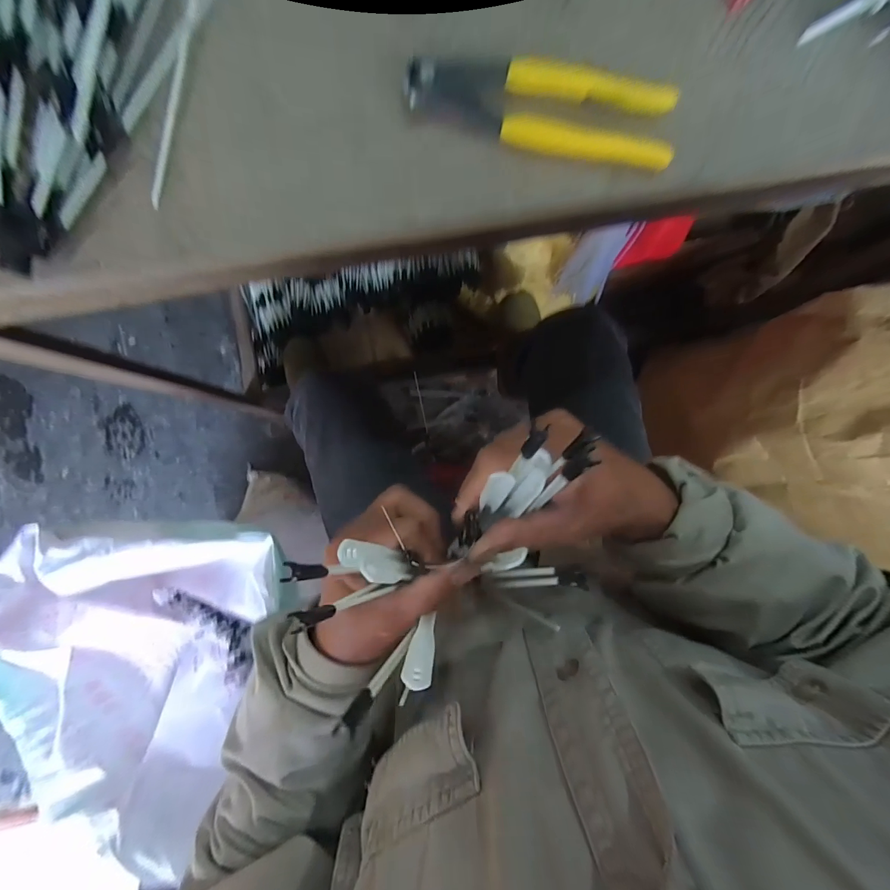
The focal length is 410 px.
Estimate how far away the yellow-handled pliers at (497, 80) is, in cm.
24.9
